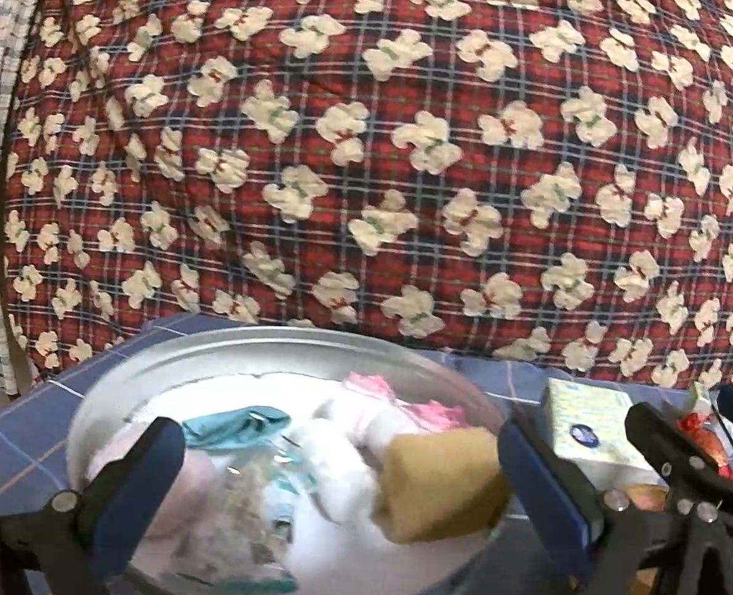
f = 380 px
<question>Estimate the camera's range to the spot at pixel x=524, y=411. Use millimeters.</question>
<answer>355 millimeters.</answer>
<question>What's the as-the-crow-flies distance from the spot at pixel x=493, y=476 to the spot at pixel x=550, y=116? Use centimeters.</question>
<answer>39.1 centimeters.</answer>
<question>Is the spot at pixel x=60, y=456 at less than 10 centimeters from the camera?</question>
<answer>No.</answer>
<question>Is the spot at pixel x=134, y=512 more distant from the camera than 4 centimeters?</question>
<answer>Yes.</answer>
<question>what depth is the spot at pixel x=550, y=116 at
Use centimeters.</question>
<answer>36.8 centimeters.</answer>
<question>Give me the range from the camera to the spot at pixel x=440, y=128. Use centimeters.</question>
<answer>39.1 centimeters.</answer>
